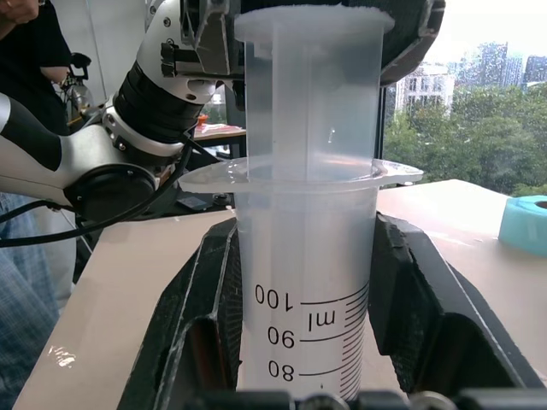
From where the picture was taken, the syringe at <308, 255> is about 2.9 inches away.
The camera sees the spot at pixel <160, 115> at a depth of 9.3 inches.
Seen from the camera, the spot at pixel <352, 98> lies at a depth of 2.8 inches.
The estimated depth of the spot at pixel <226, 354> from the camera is 2.6 inches.
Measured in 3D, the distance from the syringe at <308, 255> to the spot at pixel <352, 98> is 1.4 inches.
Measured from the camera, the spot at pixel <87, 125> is 10.7 inches away.
